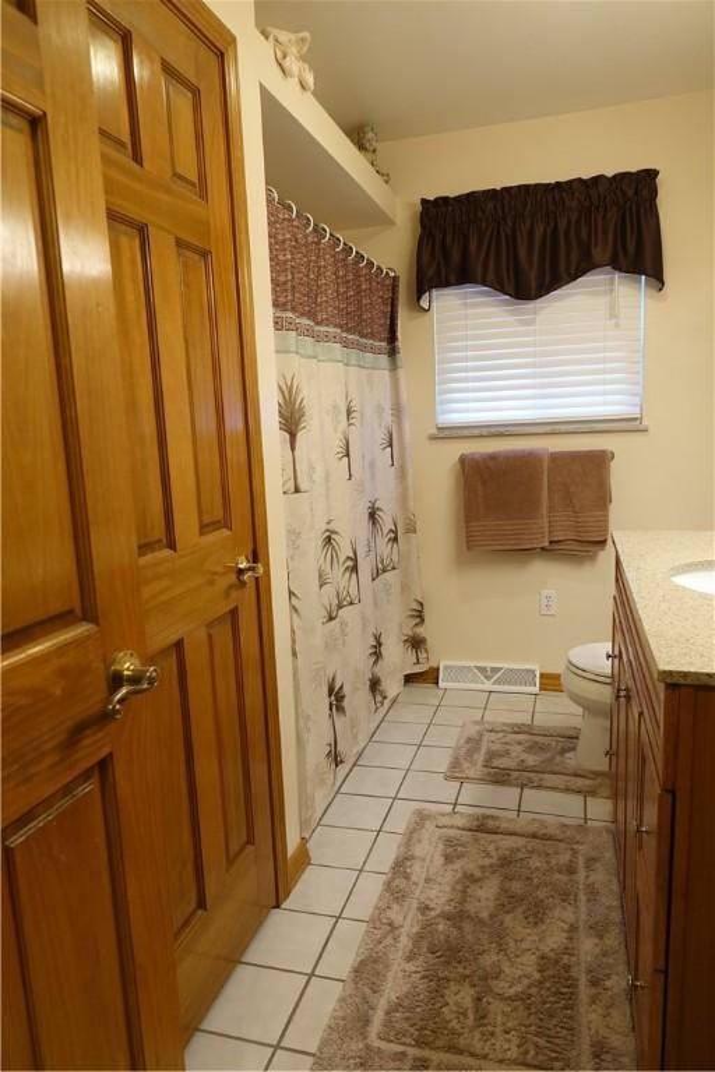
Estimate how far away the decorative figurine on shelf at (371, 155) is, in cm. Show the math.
Endpoints: (369, 124), (386, 183)
Physical size ≈ 25.1 cm
Size in the image = sqrt((386 - 369)^2 + (183 - 124)^2) = 61 px
Focal length ≈ 710 px
Depth = focal length * physical size / size in the image = 710 * 25.1 / 61 = 292.1 cm
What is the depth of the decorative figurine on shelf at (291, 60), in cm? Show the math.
Endpoints: (306, 31), (306, 92)
Physical size ≈ 16.1 cm
Size in the image = 92 - 31 = 61 px
Depth = focal length * physical size / size in the image = 710 * 16.1 / 61 = 187.4 cm
